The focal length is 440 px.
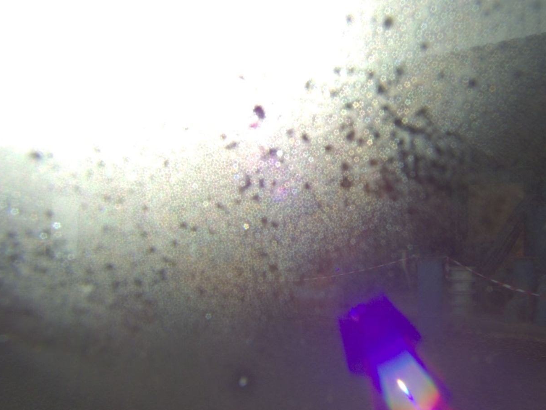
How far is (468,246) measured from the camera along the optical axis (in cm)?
1308

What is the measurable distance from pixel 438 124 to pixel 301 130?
189 inches

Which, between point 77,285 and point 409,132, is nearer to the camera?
point 77,285

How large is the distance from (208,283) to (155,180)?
4.90 meters

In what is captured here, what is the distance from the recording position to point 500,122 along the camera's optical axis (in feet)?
44.9

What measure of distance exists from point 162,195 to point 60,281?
3413 millimetres

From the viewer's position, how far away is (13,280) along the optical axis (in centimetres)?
1277

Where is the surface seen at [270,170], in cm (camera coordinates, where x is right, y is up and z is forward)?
(-8, 171, 2292)

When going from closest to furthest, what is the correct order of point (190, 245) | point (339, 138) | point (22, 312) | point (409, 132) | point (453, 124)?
1. point (22, 312)
2. point (190, 245)
3. point (453, 124)
4. point (409, 132)
5. point (339, 138)

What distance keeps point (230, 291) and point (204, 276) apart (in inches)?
24.2

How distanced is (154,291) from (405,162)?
13962 millimetres

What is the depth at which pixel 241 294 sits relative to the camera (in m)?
8.73

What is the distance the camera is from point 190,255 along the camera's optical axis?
360 inches

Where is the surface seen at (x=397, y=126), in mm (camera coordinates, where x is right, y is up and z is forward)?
(4294, 2588, 15027)

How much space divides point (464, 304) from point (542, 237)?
236 cm

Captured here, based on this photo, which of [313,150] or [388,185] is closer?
[313,150]

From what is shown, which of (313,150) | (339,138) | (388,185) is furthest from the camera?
(388,185)

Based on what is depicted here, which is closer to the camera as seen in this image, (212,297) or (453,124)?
(212,297)

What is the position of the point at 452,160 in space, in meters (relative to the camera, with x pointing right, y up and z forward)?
(7.72, 1.83, 18.64)

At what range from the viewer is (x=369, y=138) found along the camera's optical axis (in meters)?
16.4

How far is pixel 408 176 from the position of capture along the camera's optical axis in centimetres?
2116

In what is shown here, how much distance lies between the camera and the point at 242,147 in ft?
63.4

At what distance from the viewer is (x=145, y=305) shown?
8462mm
